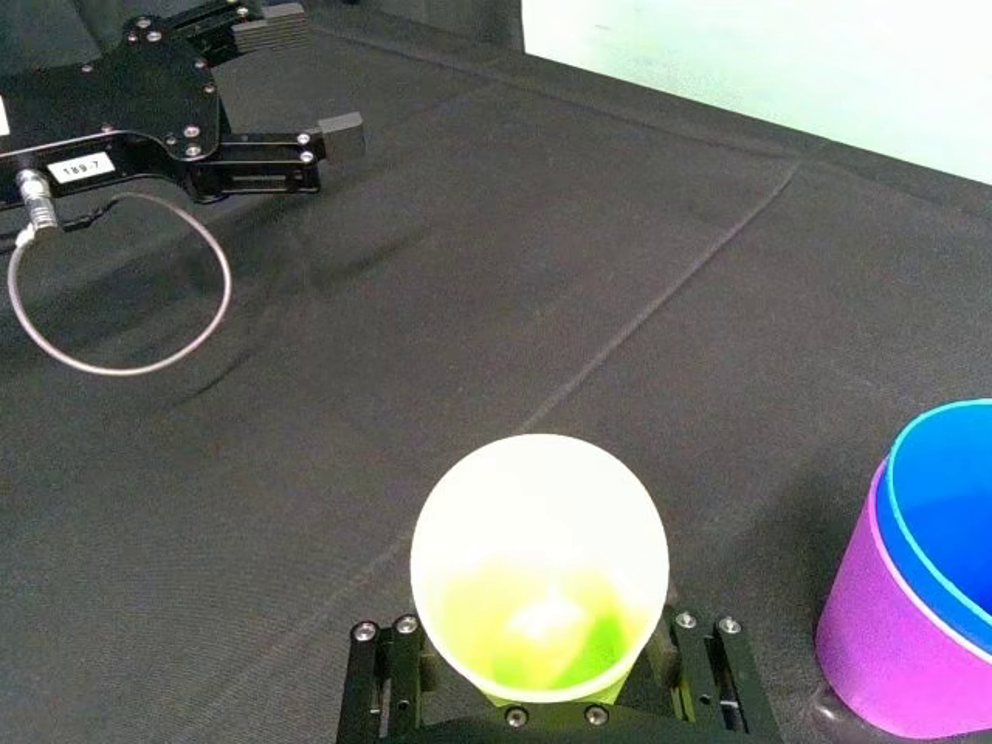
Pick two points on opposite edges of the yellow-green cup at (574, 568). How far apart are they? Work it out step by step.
True size ≈ 6.3 cm
Endpoints: (411, 571), (667, 567)
Size in the image = sqrt((667 - 411)^2 + (571 - 567)^2) = 256 px
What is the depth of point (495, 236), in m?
0.369
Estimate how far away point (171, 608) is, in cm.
23.2
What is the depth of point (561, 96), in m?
0.481
